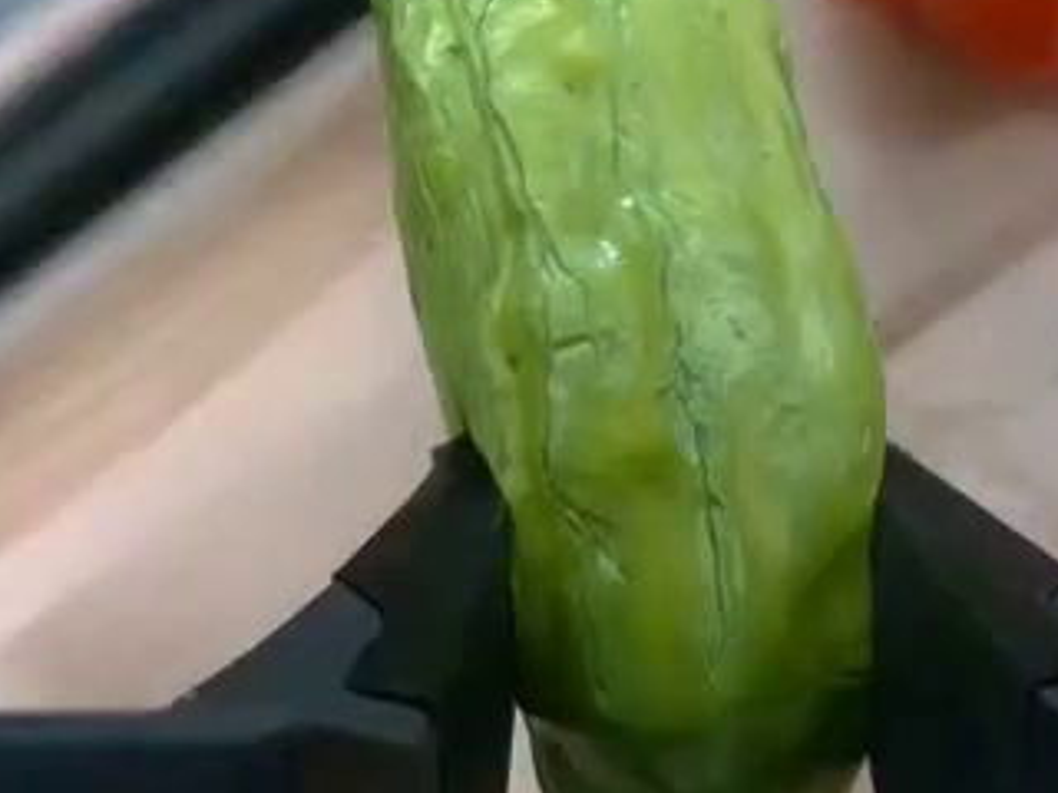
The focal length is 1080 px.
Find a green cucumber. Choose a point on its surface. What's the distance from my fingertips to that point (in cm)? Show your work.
Where the fingertips would meet: pixel (674, 504), depth ≈ 11.0 cm
Green cucumber: pixel (619, 279), depth ≈ 8.7 cm
Ahead = object depth - fingertip depth = 8.7 - 11.0 = -2.3 cm
Right of the fingertips ≈ -0.7 cm
Down from the fingertips ≈ -2.2 cm
Straight-line distance = √(ahead² + right² + down²) = √((-2.3)² + (-0.7)² + (-2.2)²) = 3.3 cm
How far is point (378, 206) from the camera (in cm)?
18.5
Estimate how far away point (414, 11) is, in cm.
9.4
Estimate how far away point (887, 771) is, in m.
0.085
